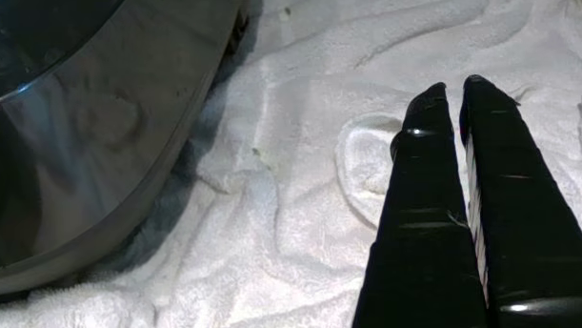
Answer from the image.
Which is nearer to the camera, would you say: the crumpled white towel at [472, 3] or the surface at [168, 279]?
surface at [168, 279]
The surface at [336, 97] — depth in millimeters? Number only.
420
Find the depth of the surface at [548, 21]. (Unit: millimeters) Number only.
445
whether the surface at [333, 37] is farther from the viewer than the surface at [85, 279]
yes
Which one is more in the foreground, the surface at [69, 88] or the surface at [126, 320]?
surface at [69, 88]
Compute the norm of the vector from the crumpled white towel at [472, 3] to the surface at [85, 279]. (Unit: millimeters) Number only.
332
